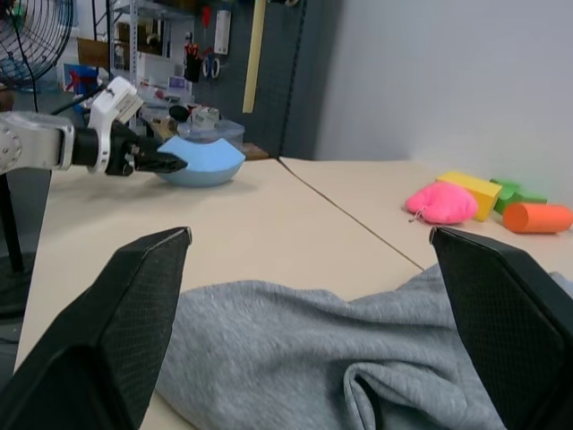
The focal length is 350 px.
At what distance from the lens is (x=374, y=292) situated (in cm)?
35.7

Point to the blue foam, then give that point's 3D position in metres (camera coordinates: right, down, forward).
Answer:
[207, 159], at (-0.116, -0.081, 0.532)

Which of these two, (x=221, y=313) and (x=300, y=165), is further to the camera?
(x=300, y=165)

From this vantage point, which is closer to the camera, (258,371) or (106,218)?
(258,371)

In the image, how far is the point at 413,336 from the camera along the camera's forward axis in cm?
25.6

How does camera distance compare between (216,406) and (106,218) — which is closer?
(216,406)

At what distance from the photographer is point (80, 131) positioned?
0.403 metres

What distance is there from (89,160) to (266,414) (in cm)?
35.7

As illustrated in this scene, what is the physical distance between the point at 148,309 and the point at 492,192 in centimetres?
65.0

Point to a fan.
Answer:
(35,35)

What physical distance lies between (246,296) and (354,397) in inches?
3.59

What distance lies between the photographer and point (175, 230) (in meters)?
0.093

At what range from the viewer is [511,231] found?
1.865 ft

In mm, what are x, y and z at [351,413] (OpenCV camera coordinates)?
(38, 113, 198)

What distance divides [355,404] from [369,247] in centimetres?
26.5

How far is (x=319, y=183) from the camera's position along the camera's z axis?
0.659m

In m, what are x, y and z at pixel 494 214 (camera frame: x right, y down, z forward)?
(0.376, 0.002, 0.632)

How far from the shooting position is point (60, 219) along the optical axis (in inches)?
15.76

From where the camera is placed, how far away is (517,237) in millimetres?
547
